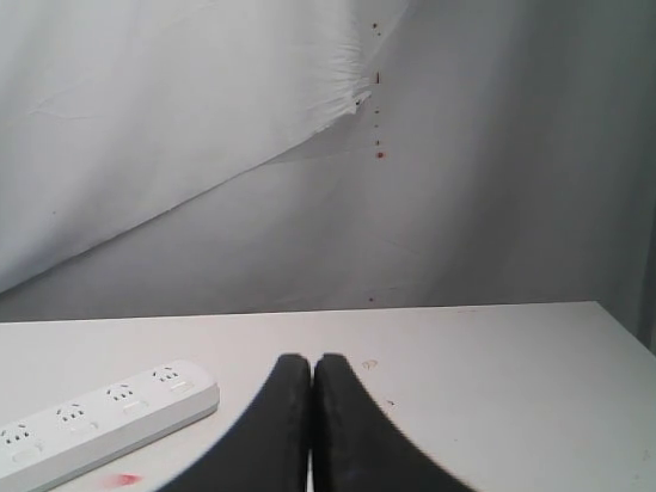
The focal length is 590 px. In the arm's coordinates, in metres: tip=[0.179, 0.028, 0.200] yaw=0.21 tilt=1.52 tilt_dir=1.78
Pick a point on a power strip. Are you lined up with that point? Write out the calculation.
Power strip: at (55, 444)
Where the gripper would land if lowered vertically: below the image
Gap right in the image ≈ -0.196 m
Gap up in the image ≈ 0.261 m
Image right, in the arm's axes = (cos(yaw), sin(yaw)) = (cos(0.21), sin(0.21)) = (0.978, 0.208)
Image up, in the arm's axes = (-sin(yaw), cos(yaw)) = (-0.208, 0.978)
Move = gap right × image right + gap up × image up = -0.196 × (0.978, 0.208) + 0.261 × (-0.208, 0.978) = (-0.246, 0.214) m
New position = tip + move = (0.179, 0.028) + (-0.246, 0.214) = (-0.067, 0.242) m
Distance to move = √((-0.246)² + 0.214²) = 0.326 m
Lined up (within 0.02 m)? 0.326 ≥ 0.02, so no
